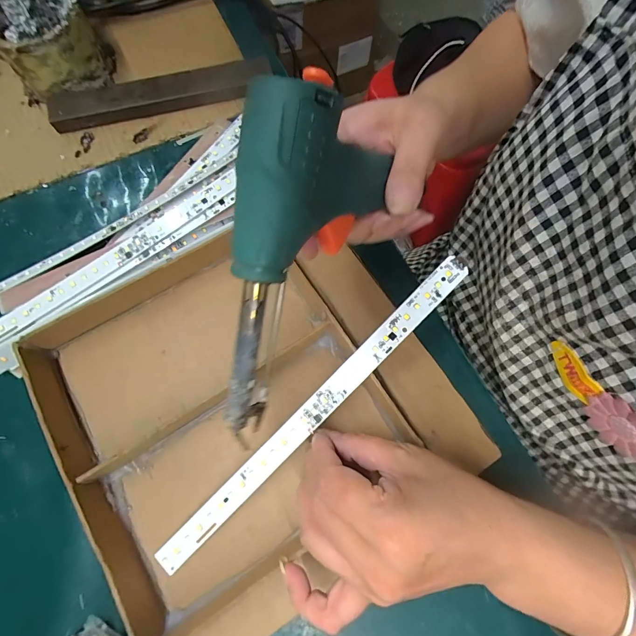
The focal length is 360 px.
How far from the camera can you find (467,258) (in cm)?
29.8

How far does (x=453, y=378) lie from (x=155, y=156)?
334 millimetres

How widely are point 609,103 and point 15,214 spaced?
1.418 feet

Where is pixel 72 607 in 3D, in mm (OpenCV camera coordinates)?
(-161, 189, 236)

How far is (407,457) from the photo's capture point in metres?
0.21

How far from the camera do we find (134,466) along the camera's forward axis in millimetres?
259

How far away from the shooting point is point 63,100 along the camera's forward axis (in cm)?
33.0

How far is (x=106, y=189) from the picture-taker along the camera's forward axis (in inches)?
13.03

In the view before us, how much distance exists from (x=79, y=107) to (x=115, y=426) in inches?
11.48

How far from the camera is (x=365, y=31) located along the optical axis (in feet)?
3.56

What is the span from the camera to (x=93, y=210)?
1.065 ft

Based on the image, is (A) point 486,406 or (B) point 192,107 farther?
(B) point 192,107

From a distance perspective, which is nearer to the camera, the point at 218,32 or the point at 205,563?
the point at 205,563

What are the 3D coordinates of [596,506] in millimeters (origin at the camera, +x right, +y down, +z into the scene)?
(221, 150, 286)

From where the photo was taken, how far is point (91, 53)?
1.091 feet

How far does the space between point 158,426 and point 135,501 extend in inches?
2.03

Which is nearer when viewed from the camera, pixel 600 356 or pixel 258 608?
pixel 600 356

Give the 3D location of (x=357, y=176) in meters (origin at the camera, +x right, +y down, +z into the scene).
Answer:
(0.023, -0.081, 0.205)

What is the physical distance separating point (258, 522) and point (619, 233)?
0.873ft

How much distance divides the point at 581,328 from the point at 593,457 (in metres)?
0.09

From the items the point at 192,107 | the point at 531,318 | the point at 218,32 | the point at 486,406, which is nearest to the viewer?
the point at 531,318

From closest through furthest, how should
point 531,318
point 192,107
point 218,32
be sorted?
1. point 531,318
2. point 192,107
3. point 218,32

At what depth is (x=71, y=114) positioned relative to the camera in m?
0.33
